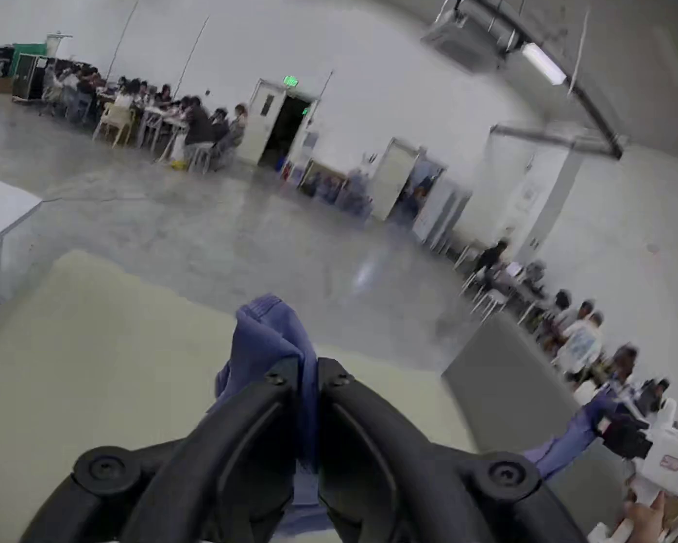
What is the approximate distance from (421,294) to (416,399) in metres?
2.943

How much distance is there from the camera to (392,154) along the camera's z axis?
6500 millimetres

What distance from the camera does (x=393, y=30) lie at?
4911 millimetres

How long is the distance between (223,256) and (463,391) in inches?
86.52

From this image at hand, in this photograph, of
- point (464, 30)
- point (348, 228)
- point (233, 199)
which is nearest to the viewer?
point (464, 30)

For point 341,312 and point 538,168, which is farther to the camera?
point 538,168

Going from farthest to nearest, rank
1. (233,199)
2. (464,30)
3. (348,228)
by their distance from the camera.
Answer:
(348,228) > (233,199) > (464,30)

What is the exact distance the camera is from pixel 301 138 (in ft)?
19.823

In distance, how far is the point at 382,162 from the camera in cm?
657.4

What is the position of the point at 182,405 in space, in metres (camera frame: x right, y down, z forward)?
(-0.454, 0.417, 0.682)

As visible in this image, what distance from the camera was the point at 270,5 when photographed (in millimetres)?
4265

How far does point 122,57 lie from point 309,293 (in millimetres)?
7841

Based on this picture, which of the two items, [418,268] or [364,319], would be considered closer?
[364,319]

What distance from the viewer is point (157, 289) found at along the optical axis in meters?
1.009

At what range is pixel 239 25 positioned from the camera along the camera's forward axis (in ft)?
14.501

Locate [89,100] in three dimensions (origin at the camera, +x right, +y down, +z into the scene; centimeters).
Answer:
(-434.4, -291.0, 280.4)

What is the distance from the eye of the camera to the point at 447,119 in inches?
241.81

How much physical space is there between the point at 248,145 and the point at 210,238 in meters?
4.552

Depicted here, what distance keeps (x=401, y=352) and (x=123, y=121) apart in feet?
17.365

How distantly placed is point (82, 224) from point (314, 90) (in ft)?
18.933

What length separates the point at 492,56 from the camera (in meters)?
2.380

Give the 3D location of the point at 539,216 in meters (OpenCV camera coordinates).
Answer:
(5.516, -1.329, 6.227)
